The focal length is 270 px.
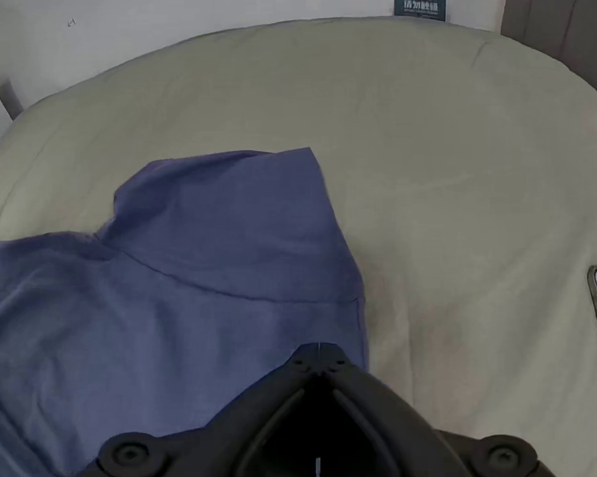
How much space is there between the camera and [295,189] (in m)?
0.201

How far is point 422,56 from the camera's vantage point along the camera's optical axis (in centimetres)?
36.5

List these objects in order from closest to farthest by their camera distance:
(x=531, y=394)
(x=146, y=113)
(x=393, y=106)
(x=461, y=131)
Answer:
(x=531, y=394) → (x=461, y=131) → (x=393, y=106) → (x=146, y=113)

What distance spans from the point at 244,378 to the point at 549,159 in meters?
0.349

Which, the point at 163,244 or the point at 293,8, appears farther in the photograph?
the point at 293,8

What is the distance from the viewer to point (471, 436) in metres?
0.105

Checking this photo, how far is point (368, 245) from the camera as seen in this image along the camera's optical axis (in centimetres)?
18.1

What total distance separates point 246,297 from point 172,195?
0.392 feet

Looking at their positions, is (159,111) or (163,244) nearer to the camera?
(163,244)

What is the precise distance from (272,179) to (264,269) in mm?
74

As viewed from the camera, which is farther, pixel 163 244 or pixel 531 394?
pixel 163 244

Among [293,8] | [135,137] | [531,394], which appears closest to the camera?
[531,394]

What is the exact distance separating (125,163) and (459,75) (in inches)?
18.99

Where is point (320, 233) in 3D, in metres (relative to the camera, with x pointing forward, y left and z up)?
(0.180, -0.015, 0.003)

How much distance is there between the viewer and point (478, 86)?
0.289m

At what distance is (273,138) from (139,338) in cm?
21.5

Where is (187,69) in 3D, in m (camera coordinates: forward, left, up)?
(0.459, 0.237, 0.344)

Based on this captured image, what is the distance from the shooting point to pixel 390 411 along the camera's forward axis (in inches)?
2.42

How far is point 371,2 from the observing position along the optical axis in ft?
2.013

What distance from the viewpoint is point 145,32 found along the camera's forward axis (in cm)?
68.6

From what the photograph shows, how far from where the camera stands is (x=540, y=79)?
0.291 metres

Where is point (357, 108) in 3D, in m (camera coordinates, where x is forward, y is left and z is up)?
(0.276, -0.064, 0.147)

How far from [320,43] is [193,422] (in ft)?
1.946
